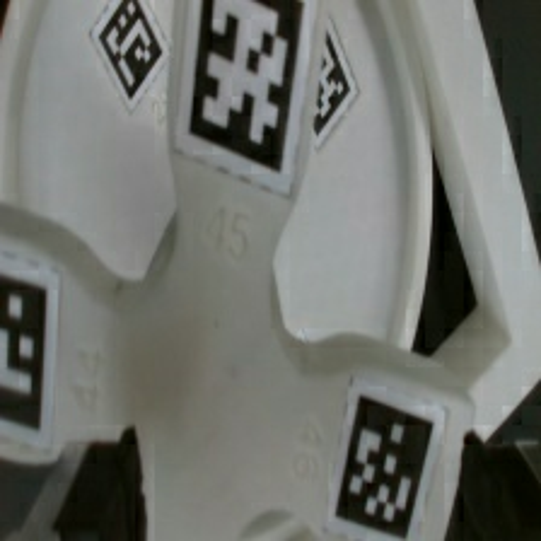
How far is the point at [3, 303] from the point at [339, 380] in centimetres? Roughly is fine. 7 centimeters.
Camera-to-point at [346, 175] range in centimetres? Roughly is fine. 19 centimeters.
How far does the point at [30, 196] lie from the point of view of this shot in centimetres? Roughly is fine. 18 centimeters.
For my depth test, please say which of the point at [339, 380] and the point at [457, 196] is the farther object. The point at [457, 196].
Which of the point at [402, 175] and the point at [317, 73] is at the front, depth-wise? The point at [317, 73].
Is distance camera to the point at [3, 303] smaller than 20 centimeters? Yes.
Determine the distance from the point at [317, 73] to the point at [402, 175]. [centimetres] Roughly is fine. 13 centimeters.
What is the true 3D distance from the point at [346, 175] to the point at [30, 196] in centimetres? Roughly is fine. 15 centimeters.
